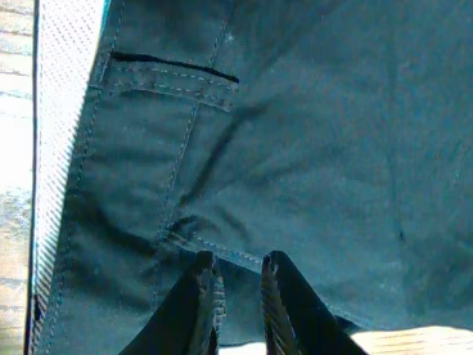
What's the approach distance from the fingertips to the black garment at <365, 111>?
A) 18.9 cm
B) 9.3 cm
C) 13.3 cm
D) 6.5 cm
B) 9.3 cm
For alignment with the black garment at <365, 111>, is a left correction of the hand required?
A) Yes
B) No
B) No
